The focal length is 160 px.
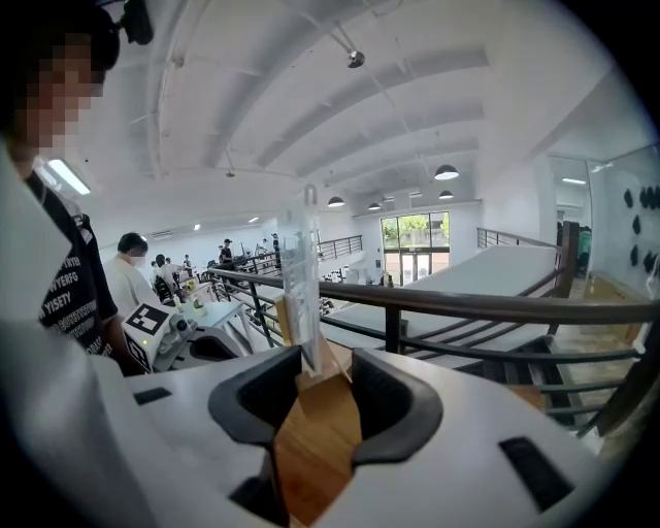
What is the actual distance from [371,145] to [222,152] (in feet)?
11.718

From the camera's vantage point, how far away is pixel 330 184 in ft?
17.430

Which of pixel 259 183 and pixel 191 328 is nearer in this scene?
pixel 191 328

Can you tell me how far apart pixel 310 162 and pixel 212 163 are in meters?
2.738

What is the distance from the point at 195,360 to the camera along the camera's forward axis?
15.5cm

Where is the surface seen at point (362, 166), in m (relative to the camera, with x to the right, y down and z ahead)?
(1.033, -3.391, 4.482)

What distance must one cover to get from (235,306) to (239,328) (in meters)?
1.204

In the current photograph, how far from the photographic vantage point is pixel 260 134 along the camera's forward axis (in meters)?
2.575

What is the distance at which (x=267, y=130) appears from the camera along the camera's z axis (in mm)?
2510

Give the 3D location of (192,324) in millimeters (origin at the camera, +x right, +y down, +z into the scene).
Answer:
(-230, 89, 201)

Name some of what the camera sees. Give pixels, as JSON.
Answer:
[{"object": "card stand", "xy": [303, 263]}]

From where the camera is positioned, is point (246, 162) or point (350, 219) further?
point (350, 219)

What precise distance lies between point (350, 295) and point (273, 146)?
428.8 cm

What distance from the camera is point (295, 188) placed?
5096 mm

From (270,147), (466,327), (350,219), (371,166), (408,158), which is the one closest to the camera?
(466,327)

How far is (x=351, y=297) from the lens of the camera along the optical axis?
68.7cm

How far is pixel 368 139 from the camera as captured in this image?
10.570 ft

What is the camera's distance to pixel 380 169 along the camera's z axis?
4241 mm
